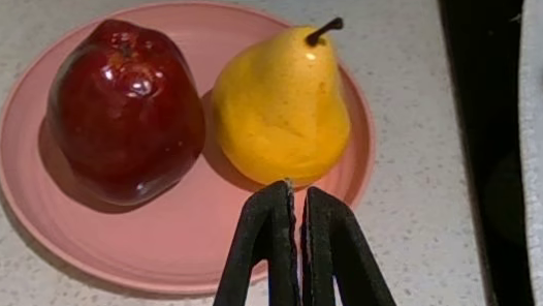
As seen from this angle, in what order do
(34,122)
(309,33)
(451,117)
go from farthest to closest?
(451,117) > (34,122) > (309,33)

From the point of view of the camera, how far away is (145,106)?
0.29 m

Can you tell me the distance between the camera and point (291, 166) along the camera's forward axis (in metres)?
0.33

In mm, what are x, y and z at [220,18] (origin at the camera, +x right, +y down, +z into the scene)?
(-32, -82, 429)

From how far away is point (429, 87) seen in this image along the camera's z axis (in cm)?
43.5

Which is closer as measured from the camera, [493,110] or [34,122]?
[34,122]

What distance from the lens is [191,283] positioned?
31.6cm

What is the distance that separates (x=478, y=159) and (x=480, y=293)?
86mm

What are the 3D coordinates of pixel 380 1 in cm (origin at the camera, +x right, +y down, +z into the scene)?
(7.4, -10.2, 48.5)

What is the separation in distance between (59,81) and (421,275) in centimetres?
20.1

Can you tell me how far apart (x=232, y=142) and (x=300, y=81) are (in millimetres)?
49

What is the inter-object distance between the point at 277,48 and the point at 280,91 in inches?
0.76

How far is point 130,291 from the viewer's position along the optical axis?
321mm

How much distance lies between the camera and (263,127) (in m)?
0.33

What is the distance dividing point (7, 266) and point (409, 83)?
26.4 cm

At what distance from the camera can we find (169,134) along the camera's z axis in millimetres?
305

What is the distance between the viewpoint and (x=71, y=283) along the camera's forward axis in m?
0.32

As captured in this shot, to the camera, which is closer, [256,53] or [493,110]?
[256,53]

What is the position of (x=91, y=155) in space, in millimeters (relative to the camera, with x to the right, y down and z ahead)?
(-81, 1, 299)

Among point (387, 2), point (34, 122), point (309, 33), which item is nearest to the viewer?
point (309, 33)

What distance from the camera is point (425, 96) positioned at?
0.43 meters

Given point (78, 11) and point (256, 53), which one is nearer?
point (256, 53)

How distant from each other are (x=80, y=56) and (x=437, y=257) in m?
0.20
